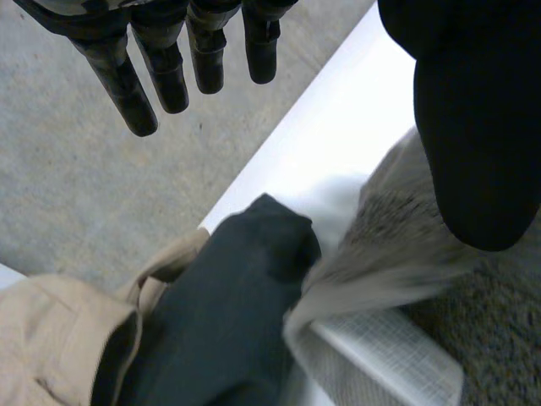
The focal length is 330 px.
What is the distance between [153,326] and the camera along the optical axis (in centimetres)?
20.5

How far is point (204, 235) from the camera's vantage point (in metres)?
0.367

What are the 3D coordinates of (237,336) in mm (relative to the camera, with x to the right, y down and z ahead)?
(-15, 58, 148)

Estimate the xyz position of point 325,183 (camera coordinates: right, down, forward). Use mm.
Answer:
(46, -18, 281)

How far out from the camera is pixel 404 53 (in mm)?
319

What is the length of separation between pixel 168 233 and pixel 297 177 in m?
0.321

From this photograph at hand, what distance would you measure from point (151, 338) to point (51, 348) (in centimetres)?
5.2

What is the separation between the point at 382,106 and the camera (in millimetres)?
285

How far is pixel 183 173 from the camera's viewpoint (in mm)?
559

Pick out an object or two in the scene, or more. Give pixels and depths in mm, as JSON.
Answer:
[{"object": "dark cloth", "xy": [229, 320], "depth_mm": 155}]

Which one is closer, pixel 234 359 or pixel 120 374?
pixel 234 359

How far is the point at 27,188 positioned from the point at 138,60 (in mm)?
258

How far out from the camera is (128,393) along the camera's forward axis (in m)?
0.169

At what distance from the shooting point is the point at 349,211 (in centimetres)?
22.8

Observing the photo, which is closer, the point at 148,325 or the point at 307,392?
the point at 307,392

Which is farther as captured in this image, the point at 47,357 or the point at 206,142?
the point at 206,142

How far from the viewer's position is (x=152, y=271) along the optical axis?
28.2 centimetres

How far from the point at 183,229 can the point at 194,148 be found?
14.3 cm
